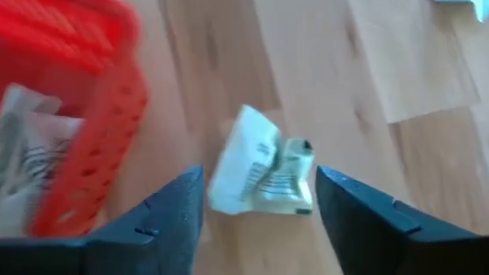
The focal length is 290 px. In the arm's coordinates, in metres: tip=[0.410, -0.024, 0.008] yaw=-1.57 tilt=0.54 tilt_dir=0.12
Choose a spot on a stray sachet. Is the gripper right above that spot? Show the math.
Stray sachet: pixel (258, 183)
Where the gripper would land: (263, 176)
Gap right in the image ≈ -0.001 m
Gap up in the image ≈ -0.003 m
Image right, in the arm's axes = (cos(yaw), sin(yaw)) = (cos(-1.57), sin(-1.57)) = (0.001, -1.000)
Image up, in the arm's axes = (-sin(yaw), cos(yaw)) = (1.000, 0.001)
Move = gap right × image right + gap up × image up = -0.001 × (0.001, -1.000) + (-0.003) × (1.000, 0.001) = (-0.003, 0.001) m
New position = tip + move = (0.410, -0.024) + (-0.003, 0.001) = (0.407, -0.023) m
Length of the move = √((-0.003)² + 0.001²) = 0.003 m
Lined up (within 0.02 m)? 0.003 < 0.02, so yes
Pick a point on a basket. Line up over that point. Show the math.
Basket: pixel (44, 34)
Where the gripper would land: (263, 176)
Gap right in the image ≈ -0.083 m
Gap up in the image ≈ 0.053 m
Image right, in the arm's axes = (cos(yaw), sin(yaw)) = (cos(-1.57), sin(-1.57)) = (0.001, -1.000)
Image up, in the arm's axes = (-sin(yaw), cos(yaw)) = (1.000, 0.001)
Move = gap right × image right + gap up × image up = -0.083 × (0.001, -1.000) + 0.053 × (1.000, 0.001) = (0.053, 0.083) m
New position = tip + move = (0.410, -0.024) + (0.053, 0.083) = (0.463, 0.059) m
Length of the move = √(0.053² + 0.083²) = 0.098 m
Lined up before moving (within 0.02 m)? 0.098 ≥ 0.02, so no
